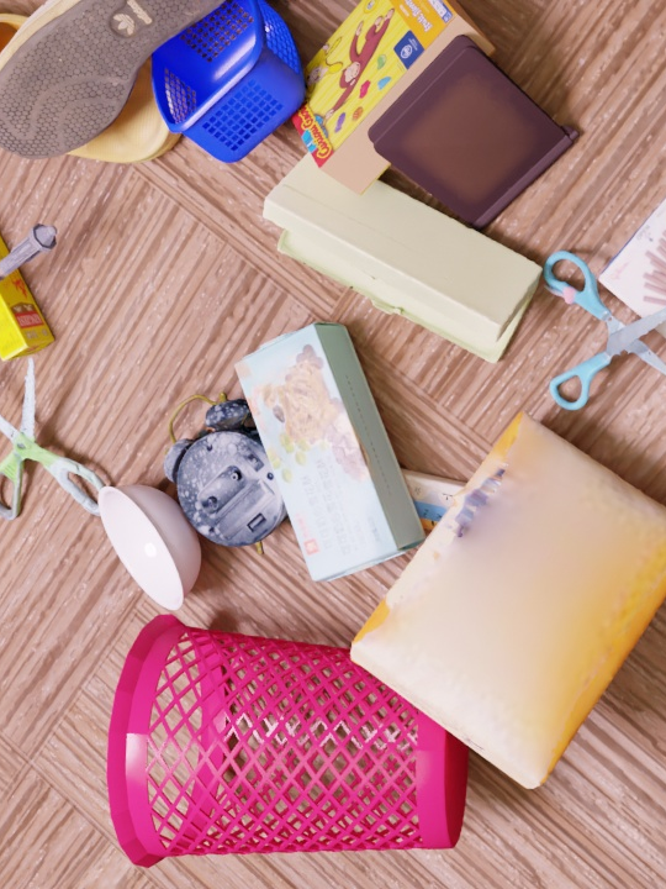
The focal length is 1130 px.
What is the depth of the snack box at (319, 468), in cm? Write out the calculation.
Opposite edges: (283, 335), (373, 566)
Actual span ≈ 17.8 cm
Span in the image = √((373 - 283)² + (566 - 335)²) = 248 px
Distance = focal length · actual span / span in the image = 1130 · 17.8 / 248 = 81.1 cm
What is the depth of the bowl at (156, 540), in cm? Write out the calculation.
Opposite edges: (103, 487), (181, 606)
Actual span ≈ 11.2 cm
Span in the image = √((181 - 103)² + (606 - 487)²) = 142 px
Distance = focal length · actual span / span in the image = 1130 · 11.2 / 142 = 89.1 cm
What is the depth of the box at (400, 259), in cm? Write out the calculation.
Opposite edges: (272, 189), (521, 319)
Actual span ≈ 19.3 cm
Span in the image = √((521 - 272)² + (319 - 189)²) = 281 px
Distance = focal length · actual span / span in the image = 1130 · 19.3 / 281 = 77.6 cm
